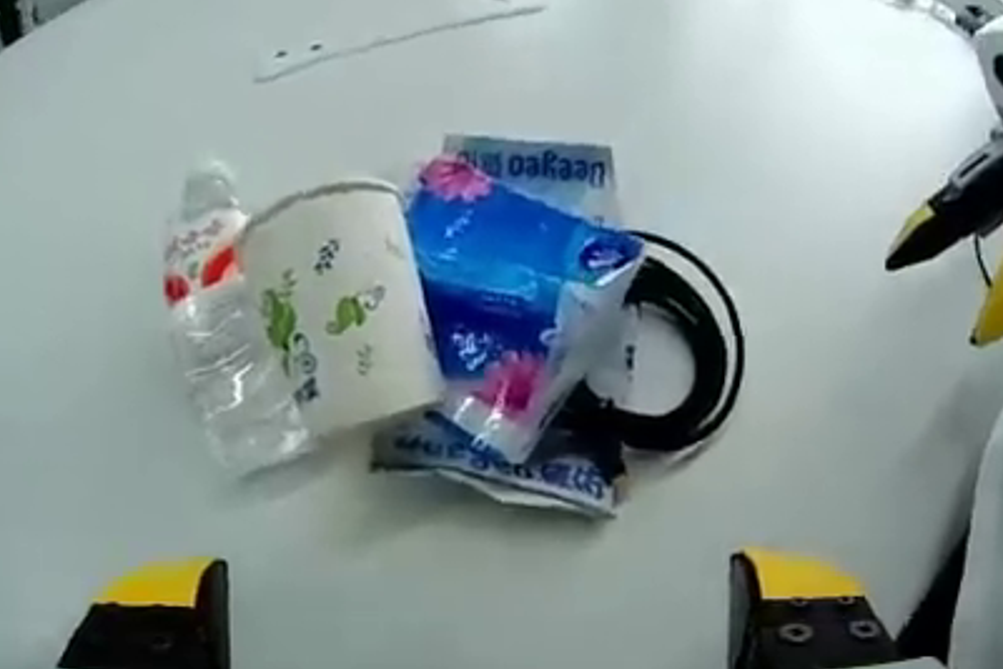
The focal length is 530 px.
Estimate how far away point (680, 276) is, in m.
0.27
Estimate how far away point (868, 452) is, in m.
0.23
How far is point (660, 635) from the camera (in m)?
0.19
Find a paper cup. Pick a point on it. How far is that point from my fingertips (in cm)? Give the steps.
Where the fingertips would meet: pixel (470, 535), depth ≈ 12.4 cm
Paper cup: pixel (327, 259), depth ≈ 16.9 cm
Forward = object depth − fingertip depth = 16.9 − 12.4 = 4.5 cm
Right of the fingertips ≈ -4.8 cm
Down from the fingertips ≈ -7.4 cm
Straight-line distance = √(forward² + right² + down²) = √(4.5² + (-4.8)² + (-7.4)²) = 9.9 cm
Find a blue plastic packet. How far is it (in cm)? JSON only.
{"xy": [527, 279], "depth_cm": 18.8}
